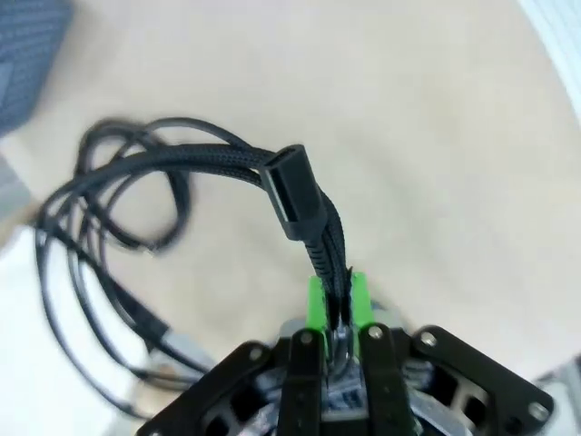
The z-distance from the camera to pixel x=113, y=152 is 33.2 cm.
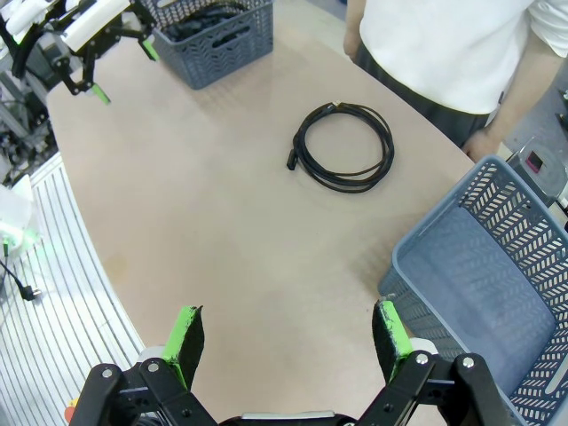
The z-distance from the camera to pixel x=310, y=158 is 49.3 cm.
